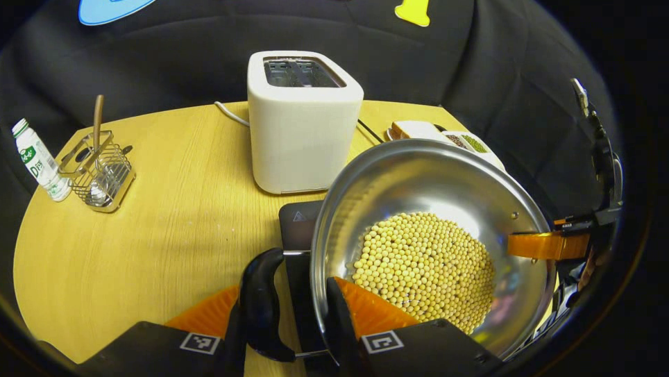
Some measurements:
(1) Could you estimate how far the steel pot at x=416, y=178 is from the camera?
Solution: about 22.6 centimeters
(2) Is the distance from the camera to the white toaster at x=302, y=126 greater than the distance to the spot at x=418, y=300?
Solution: yes
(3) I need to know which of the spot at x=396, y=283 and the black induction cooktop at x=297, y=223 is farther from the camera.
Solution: the black induction cooktop at x=297, y=223
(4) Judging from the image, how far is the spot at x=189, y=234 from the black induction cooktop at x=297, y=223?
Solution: about 14.8 centimeters
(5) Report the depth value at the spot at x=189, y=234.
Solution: about 23.1 centimeters
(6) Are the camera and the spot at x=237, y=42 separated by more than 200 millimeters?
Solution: yes
